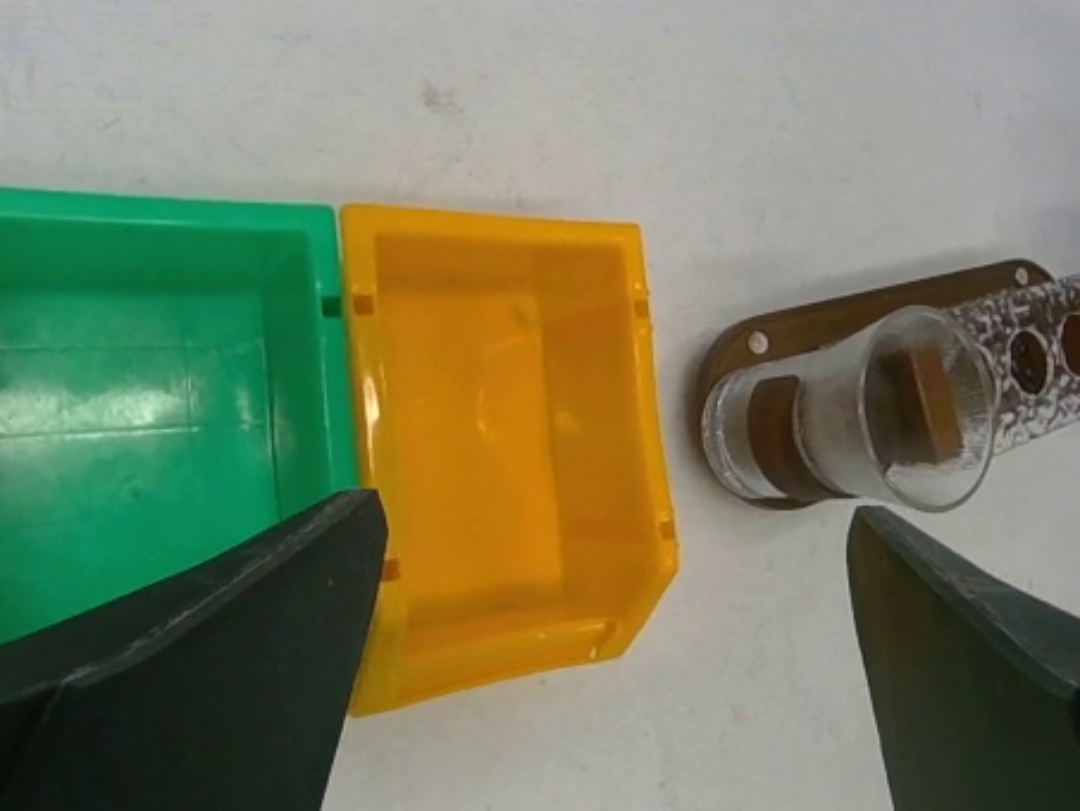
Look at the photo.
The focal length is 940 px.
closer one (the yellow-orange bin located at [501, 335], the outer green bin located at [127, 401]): outer green bin
